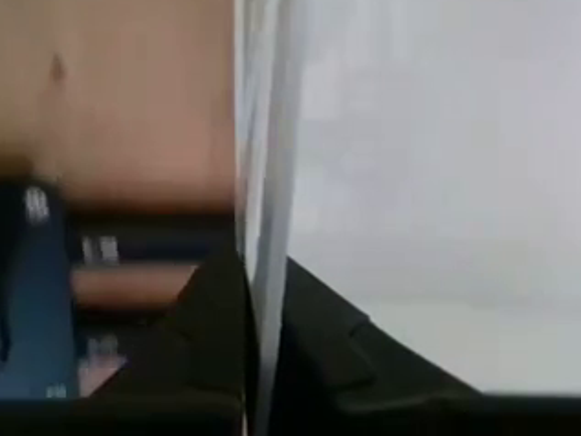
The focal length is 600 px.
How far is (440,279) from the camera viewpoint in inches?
8.18

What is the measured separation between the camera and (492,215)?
206mm

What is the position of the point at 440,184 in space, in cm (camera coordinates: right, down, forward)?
(4.6, -1.1, 20.0)

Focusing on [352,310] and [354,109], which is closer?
[352,310]

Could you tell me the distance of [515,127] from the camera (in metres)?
0.200

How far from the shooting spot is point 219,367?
0.064 m

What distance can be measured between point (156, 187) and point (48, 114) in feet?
0.158

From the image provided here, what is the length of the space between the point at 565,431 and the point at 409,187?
0.536 ft

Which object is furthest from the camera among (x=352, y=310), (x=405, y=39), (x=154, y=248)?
(x=154, y=248)

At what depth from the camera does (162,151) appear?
207 mm

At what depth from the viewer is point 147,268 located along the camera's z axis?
231mm

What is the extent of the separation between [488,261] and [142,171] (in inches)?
4.79

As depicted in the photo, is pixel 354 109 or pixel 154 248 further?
pixel 154 248

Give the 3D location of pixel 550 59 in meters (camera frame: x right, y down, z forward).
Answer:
(0.078, -0.049, 0.196)

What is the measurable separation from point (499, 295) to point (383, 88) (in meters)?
0.080

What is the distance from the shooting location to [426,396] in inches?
2.40

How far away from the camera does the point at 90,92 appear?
0.189 metres

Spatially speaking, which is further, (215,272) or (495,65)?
(495,65)

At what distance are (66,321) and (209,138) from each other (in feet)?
0.321

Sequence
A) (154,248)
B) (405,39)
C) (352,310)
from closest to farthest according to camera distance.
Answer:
(352,310) → (405,39) → (154,248)

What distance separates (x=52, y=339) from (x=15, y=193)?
0.227 feet

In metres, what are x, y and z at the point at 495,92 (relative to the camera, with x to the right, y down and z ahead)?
(0.062, -0.040, 0.196)

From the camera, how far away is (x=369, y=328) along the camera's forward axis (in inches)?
3.05
